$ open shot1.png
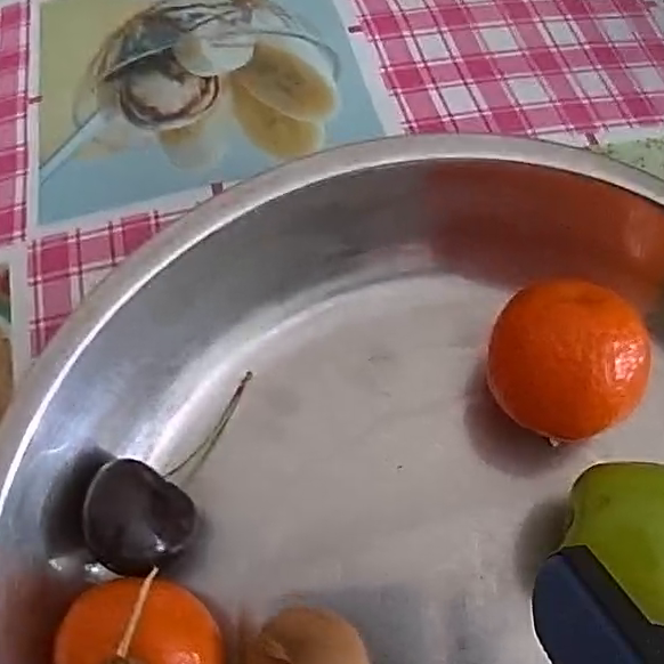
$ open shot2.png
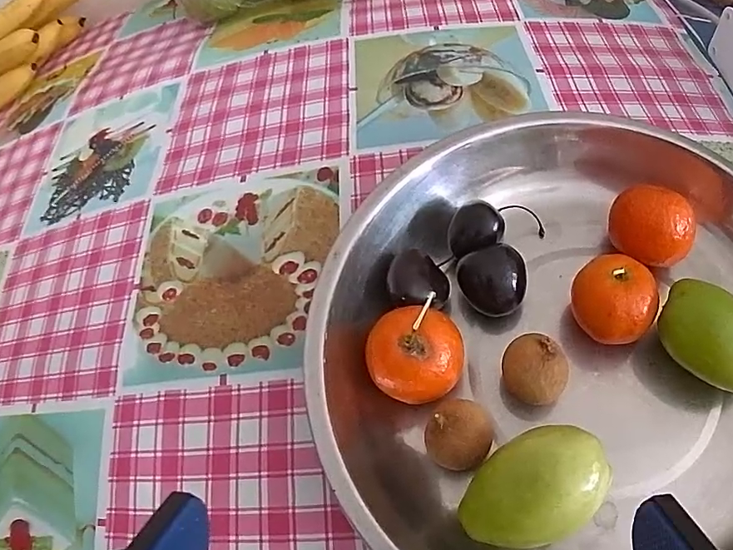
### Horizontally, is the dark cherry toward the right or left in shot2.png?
right

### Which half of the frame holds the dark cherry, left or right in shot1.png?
left

